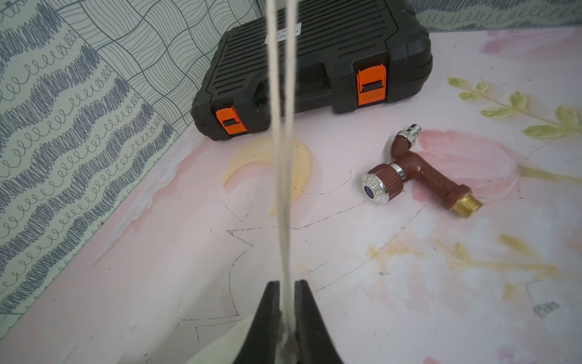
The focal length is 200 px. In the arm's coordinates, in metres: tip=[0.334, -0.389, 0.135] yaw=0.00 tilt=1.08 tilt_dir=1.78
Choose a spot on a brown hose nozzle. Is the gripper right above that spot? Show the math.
Brown hose nozzle: pixel (382, 181)
Going straight down, the gripper lands at: (337, 306)
Offset right in the image: about 0.067 m
Offset up in the image: about 0.103 m
Image right, in the arm's axes = (cos(yaw), sin(yaw)) = (cos(0.00), sin(0.00)) = (1.000, 0.000)
Image up, in the arm's axes = (-sin(yaw), cos(yaw)) = (0.000, 1.000)
Move = offset right * image right + offset up * image up = 0.067 * (1.000, 0.000) + 0.103 * (0.000, 1.000) = (0.067, 0.103) m
New position = tip + move = (0.334, -0.389) + (0.067, 0.103) = (0.401, -0.286) m
Distance to move = sqrt(0.067^2 + 0.103^2) = 0.123 m
Lined up (within 0.02 m)? 0.123 >= 0.02, so no
